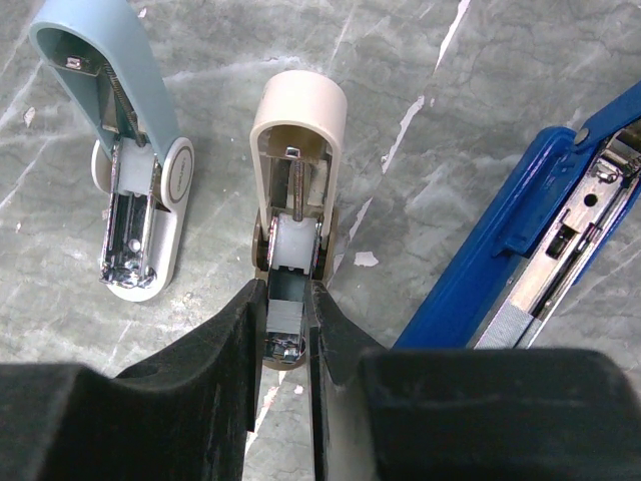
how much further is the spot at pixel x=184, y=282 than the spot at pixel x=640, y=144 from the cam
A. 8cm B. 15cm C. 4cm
C. 4cm

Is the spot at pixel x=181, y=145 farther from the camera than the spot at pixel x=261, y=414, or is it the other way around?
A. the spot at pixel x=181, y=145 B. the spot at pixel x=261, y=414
B. the spot at pixel x=261, y=414

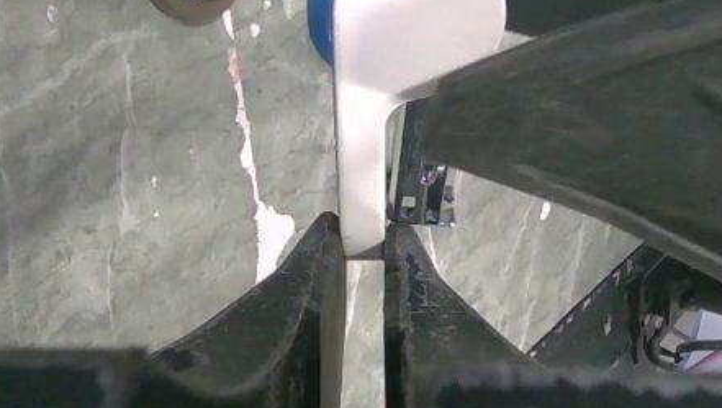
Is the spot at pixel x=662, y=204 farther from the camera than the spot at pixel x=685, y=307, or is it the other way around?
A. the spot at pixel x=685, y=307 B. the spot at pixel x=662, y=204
A. the spot at pixel x=685, y=307

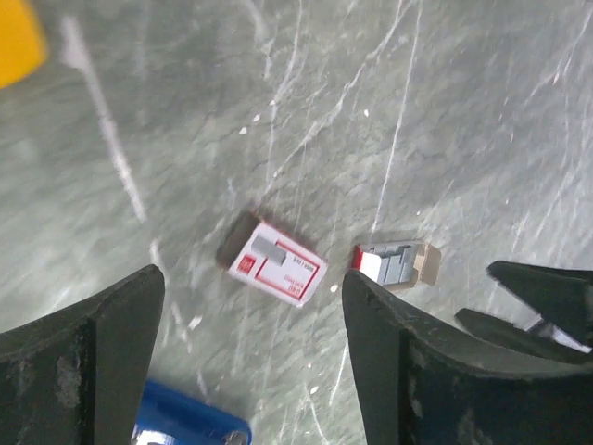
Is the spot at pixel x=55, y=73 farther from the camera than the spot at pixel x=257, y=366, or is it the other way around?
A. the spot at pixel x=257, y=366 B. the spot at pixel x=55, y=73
A. the spot at pixel x=257, y=366

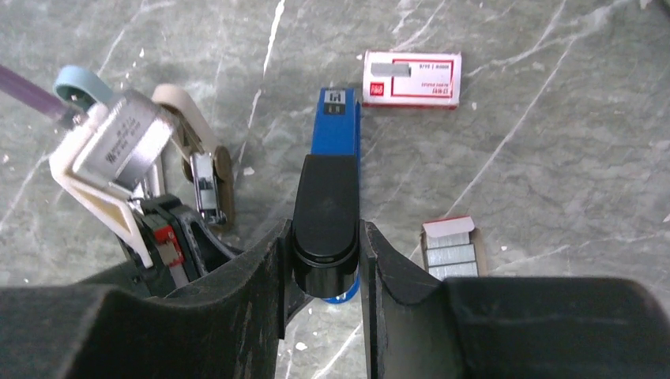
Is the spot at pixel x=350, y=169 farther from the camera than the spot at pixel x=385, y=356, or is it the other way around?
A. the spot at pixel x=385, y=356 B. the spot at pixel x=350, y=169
B. the spot at pixel x=350, y=169

